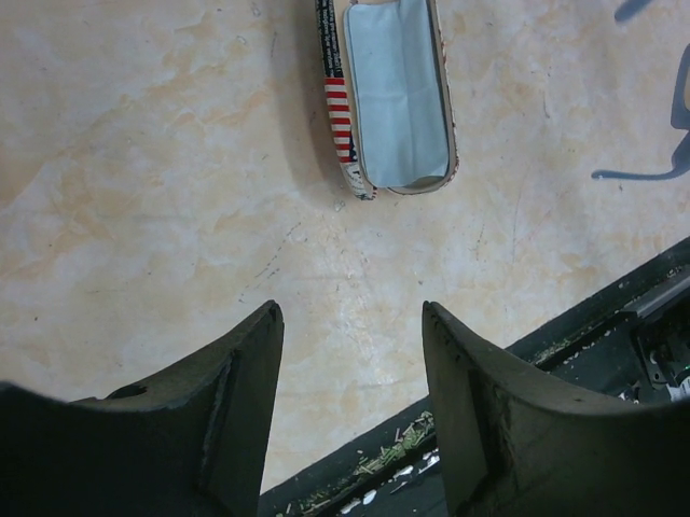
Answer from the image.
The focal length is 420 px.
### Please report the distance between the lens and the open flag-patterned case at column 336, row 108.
25.7 centimeters, roughly.

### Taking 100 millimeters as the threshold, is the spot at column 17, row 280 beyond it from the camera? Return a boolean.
true

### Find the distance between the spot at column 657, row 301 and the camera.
Around 44.8 centimeters.

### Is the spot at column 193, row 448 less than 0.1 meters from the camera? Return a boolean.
true

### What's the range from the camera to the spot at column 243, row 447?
9.8 centimeters from the camera.

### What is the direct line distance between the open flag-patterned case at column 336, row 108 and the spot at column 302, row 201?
My estimate is 7.1 centimeters.

